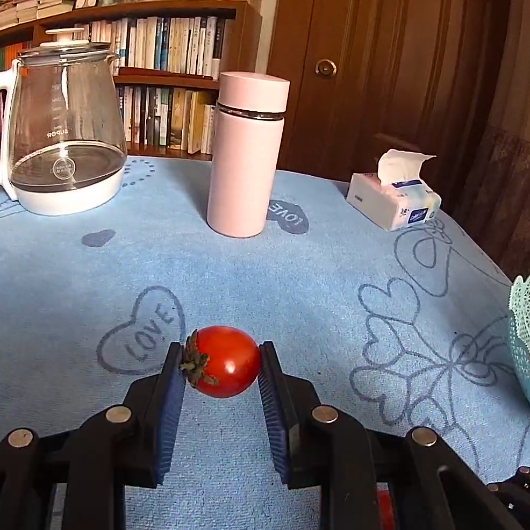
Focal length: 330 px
Prompt: When rendering a z-buffer whose values increase with distance from the camera, which has the smaller value, the red tomato located at (225, 362) or the tissue pack?
Response: The red tomato.

Prompt: With one ping from a sonar on the camera, would it pick up the echo off the pink thermos before the one off the red tomato located at (225, 362)?
Response: No.

Prompt: A crop window is centered on the tissue pack. To re-center it on the pink thermos, which way should it slide, right or left?
Response: Left.

Prompt: A horizontal line sweeps down the photo from the top edge. Which of the red tomato located at (225, 362) or the pink thermos does it touch first?
Response: The pink thermos.

Prompt: If the tissue pack and the red tomato located at (225, 362) traded places in a tray, with the tissue pack moving to where the red tomato located at (225, 362) is, which way in the image would the tissue pack move, right or left?
Response: Left.

